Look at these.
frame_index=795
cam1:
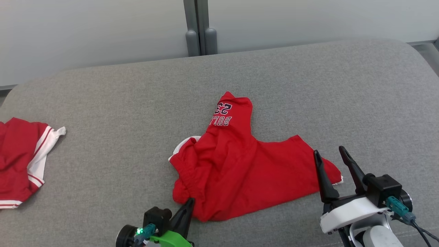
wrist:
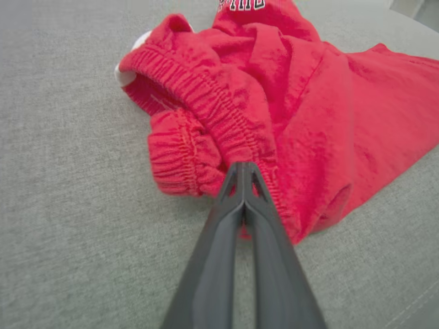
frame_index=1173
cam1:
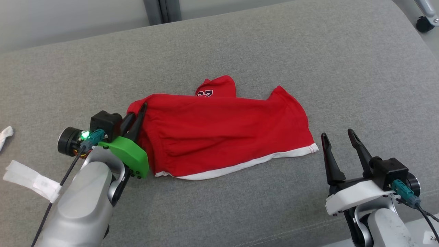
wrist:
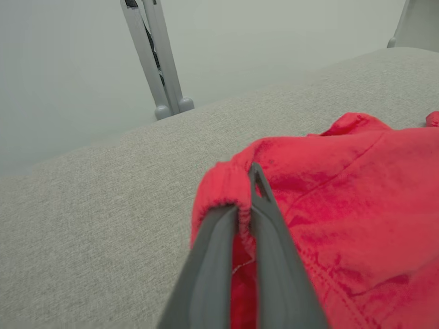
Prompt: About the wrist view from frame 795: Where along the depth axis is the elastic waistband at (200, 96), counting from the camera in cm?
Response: 11.0 cm

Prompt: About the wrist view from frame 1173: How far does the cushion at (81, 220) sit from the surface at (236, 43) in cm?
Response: 56.4 cm

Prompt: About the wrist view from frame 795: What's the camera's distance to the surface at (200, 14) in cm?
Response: 25.8 cm

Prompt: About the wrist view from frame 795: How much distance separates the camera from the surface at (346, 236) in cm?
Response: 13.0 cm

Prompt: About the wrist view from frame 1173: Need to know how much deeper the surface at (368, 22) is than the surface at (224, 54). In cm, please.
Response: 15.4 cm

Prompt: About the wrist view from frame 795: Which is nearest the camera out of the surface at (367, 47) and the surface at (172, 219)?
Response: the surface at (172, 219)

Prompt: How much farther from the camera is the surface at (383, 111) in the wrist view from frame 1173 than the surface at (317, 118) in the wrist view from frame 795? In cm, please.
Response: 13.9 cm

